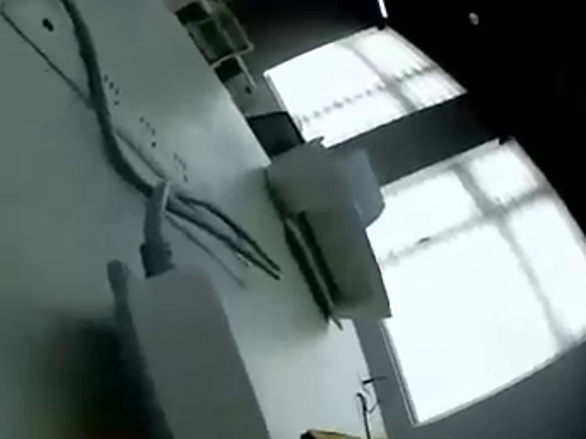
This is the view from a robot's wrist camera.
- the spot at pixel column 82, row 103 vs the spot at pixel column 269, row 229 farther: The spot at pixel column 269, row 229
- the spot at pixel column 364, row 188 z distance from camera: 1056 mm
- more distant of the spot at pixel column 17, row 43 / the spot at pixel column 385, row 163: The spot at pixel column 385, row 163
- the spot at pixel column 219, row 139 depth (from camera): 473 mm
- the spot at pixel column 385, row 163 / the spot at pixel column 364, row 188 distance: 1979 mm
